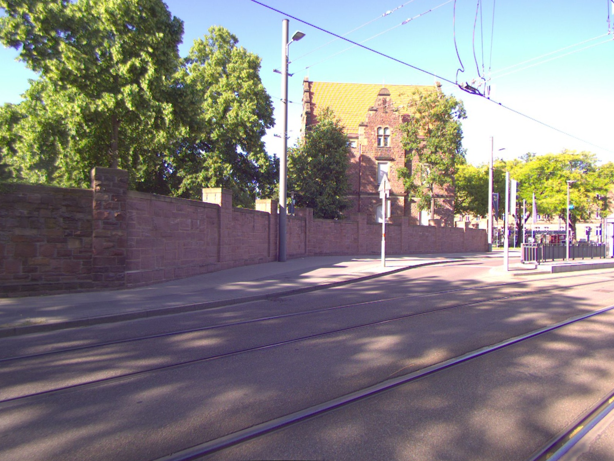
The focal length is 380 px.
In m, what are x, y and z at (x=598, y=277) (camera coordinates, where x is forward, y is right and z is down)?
(14.80, 10.92, 1.69)

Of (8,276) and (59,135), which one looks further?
(59,135)

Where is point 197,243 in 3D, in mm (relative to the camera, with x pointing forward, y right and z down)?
(11744, -3446, 388)

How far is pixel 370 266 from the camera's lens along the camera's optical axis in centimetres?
1612

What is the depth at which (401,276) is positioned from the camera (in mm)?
13592

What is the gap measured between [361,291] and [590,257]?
19.7 meters

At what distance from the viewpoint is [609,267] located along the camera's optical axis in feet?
65.4

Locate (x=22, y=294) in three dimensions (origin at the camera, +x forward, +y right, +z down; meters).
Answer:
(7.60, -5.97, 1.28)

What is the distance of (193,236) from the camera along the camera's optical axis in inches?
454

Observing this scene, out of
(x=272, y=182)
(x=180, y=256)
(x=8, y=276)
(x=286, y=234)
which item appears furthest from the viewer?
(x=272, y=182)

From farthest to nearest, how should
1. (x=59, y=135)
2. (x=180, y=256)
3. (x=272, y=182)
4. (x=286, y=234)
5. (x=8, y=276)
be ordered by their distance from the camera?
(x=272, y=182) > (x=286, y=234) > (x=59, y=135) > (x=180, y=256) > (x=8, y=276)

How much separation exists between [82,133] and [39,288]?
12372 mm

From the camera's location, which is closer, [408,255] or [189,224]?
[189,224]

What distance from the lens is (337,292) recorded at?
9.73 metres

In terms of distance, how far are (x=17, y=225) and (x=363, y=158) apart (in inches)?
1543

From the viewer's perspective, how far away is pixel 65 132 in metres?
14.4

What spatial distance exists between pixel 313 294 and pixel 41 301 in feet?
19.1

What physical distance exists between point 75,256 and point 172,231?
2.68 meters

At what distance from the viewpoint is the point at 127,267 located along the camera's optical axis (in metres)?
8.99

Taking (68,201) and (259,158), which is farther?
(259,158)

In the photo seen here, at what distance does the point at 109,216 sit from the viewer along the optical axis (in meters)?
8.65

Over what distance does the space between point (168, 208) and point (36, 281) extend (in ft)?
11.7

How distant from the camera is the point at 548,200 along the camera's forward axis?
47.9 metres
